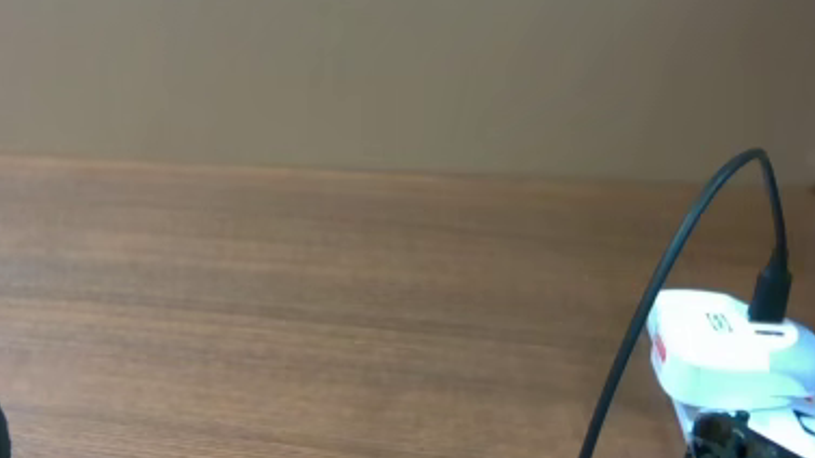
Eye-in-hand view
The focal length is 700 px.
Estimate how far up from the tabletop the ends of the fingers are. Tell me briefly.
The drop is 190 millimeters.
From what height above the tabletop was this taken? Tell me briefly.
The camera is at 261 millimeters.
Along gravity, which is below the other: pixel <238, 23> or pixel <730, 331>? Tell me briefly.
Pixel <730, 331> is lower.
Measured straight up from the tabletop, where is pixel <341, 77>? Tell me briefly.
Its height is 87 millimeters.
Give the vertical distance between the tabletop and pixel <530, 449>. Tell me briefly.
Its height is 0 millimeters.
